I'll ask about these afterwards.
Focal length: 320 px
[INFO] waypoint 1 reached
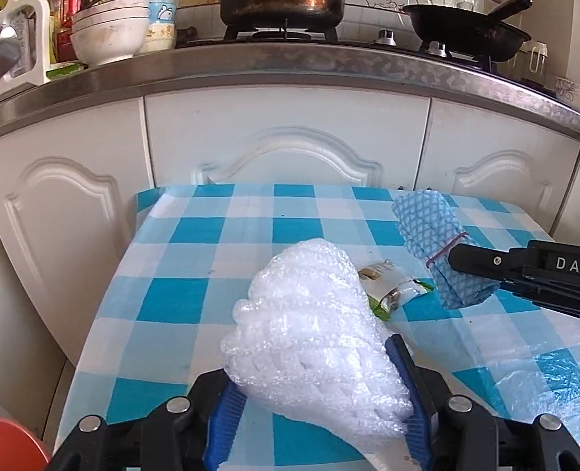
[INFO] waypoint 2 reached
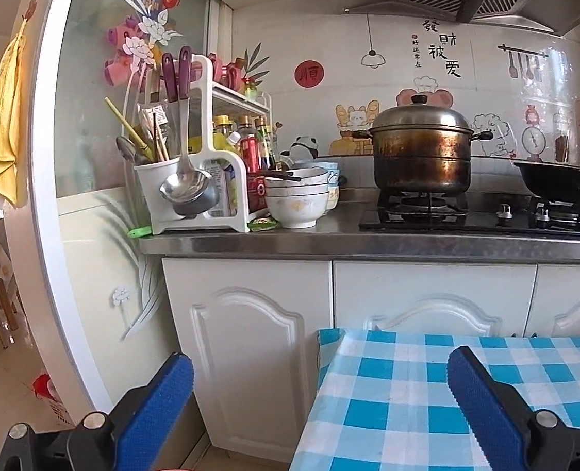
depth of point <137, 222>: 738 mm.
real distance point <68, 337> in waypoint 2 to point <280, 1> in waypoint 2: 1277 mm.
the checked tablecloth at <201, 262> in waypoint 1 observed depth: 305 mm.
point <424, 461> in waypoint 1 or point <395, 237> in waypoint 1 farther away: Point <395, 237> in waypoint 1.
